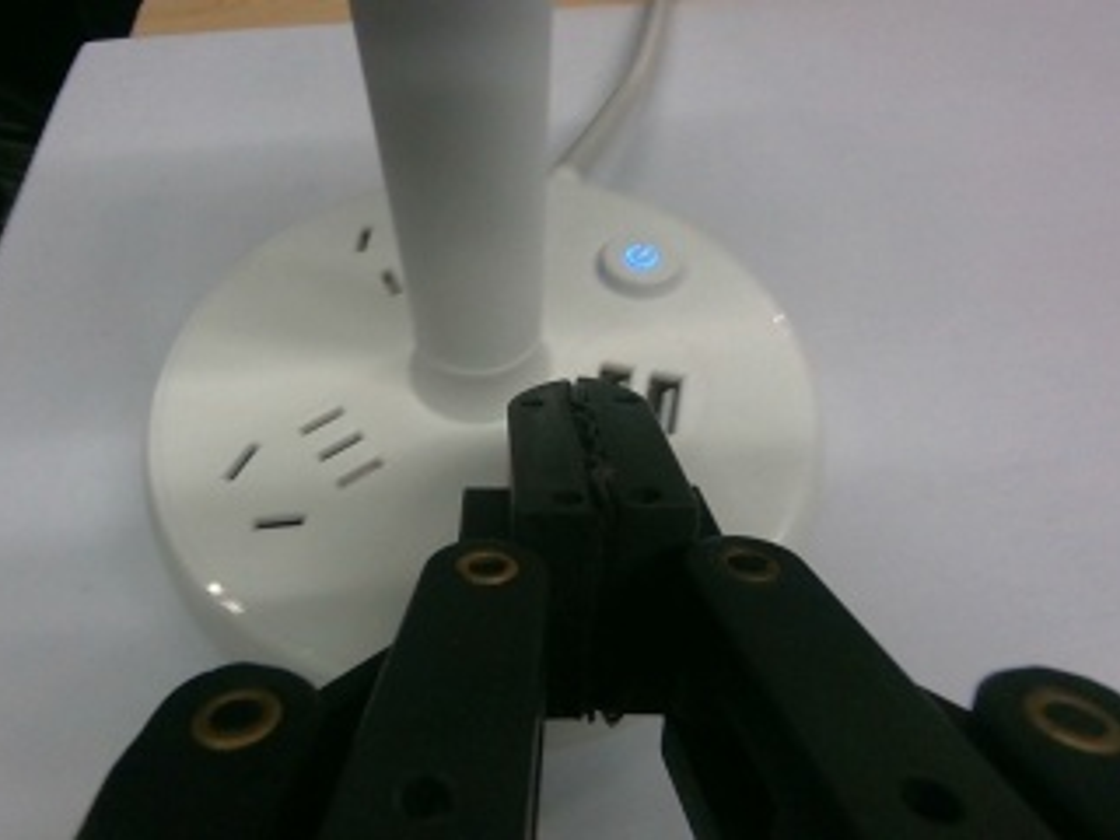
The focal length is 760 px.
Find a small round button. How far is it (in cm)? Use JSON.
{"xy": [642, 271], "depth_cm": 14.6}
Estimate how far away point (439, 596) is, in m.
0.068
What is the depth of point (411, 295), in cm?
11.6
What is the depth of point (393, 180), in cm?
9.8
